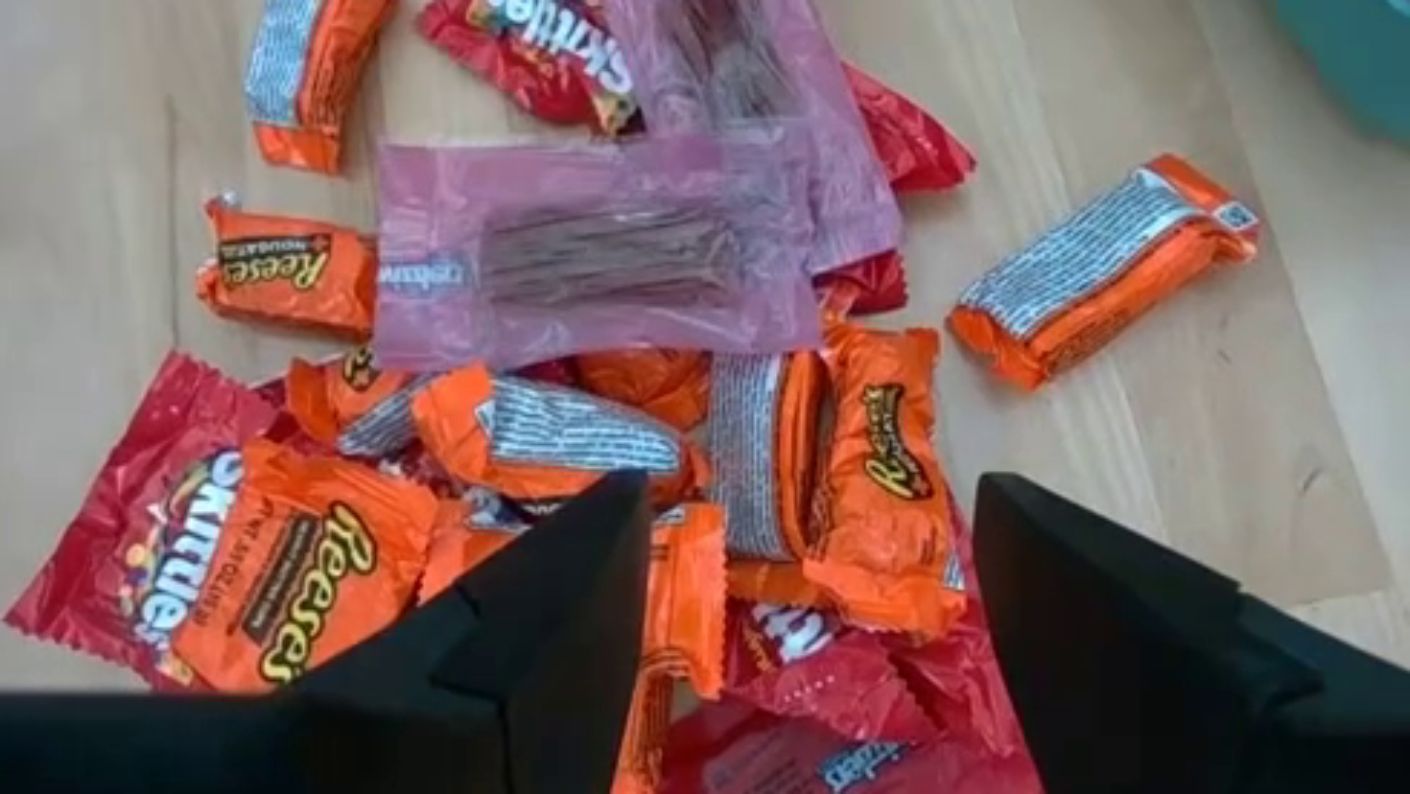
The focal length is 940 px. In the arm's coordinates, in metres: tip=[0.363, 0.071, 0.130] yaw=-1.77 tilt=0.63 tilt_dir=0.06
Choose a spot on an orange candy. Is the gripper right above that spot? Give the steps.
Orange candy: at (294, 271)
Where the gripper would land: (862, 535)
Error right in the image ≈ -0.153 m
Error up in the image ≈ 0.070 m
Image right, in the arm's axes = (cos(yaw), sin(yaw)) = (cos(-1.77), sin(-1.77)) = (-0.198, -0.980)
Image up, in the arm's axes = (-sin(yaw), cos(yaw)) = (0.980, -0.198)
Move = error right × image right + error up × image up = -0.153 × (-0.198, -0.980) + 0.070 × (0.980, -0.198) = (0.099, 0.136) m
Goal = tip + move = (0.363, 0.071) + (0.099, 0.136) = (0.462, 0.207) m
Distance to move = √(0.099² + 0.136²) = 0.168 m
Lined up (within 0.02 m)? 0.168 ≥ 0.02, so no
